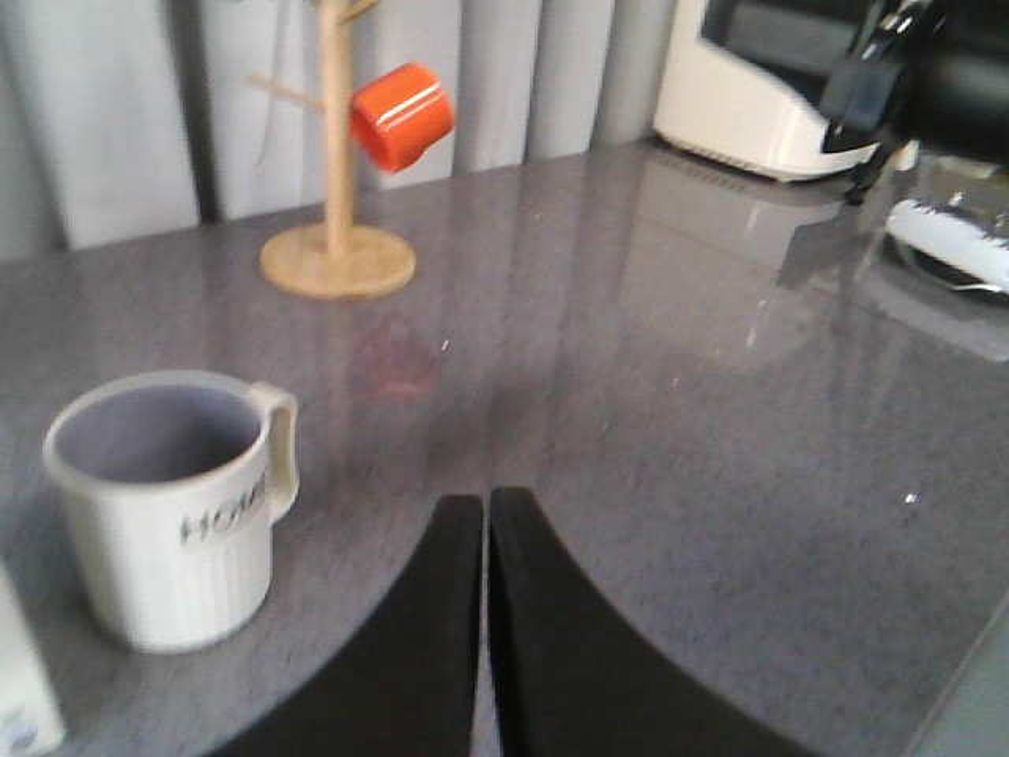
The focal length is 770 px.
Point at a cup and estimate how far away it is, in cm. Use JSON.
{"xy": [174, 469], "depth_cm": 34.7}
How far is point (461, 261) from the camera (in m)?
0.702
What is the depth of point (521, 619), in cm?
7.8
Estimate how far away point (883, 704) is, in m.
0.350
